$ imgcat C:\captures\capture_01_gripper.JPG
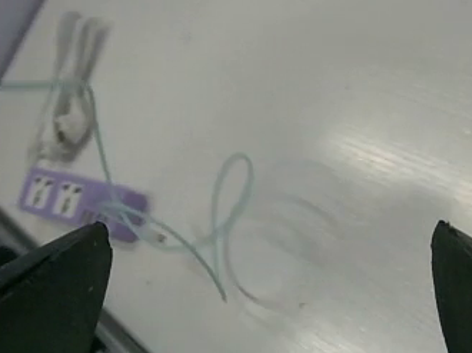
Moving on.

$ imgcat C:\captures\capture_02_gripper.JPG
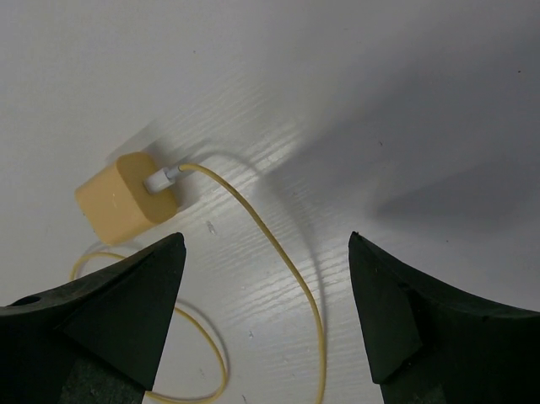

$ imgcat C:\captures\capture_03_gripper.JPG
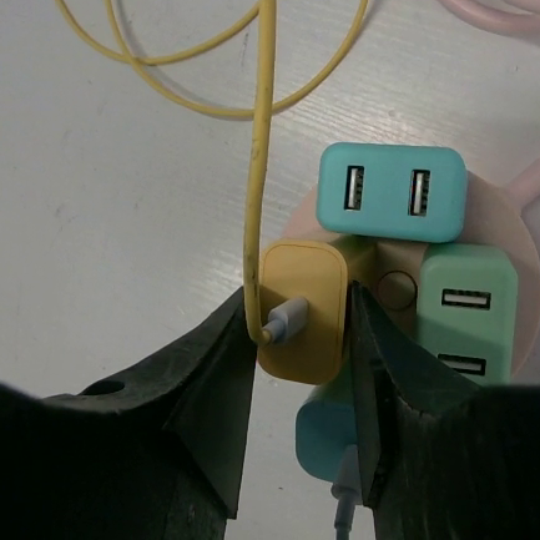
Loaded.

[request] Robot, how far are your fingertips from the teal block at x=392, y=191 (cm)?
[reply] approx. 4.3 cm
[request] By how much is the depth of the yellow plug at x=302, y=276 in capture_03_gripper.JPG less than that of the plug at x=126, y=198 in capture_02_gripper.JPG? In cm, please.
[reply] 3.3 cm
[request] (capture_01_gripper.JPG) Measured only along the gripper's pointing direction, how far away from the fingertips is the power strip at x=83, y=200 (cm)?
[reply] approx. 24.4 cm
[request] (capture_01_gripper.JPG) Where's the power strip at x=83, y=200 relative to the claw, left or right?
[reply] left
